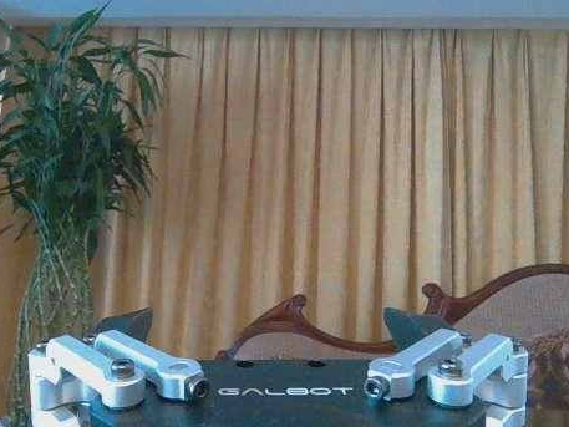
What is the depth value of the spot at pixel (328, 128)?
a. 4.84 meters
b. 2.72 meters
b.

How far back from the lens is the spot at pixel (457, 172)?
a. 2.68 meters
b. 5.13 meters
a.

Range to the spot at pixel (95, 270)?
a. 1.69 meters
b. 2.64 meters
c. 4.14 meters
b.

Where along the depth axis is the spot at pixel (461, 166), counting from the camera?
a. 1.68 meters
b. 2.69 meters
b.

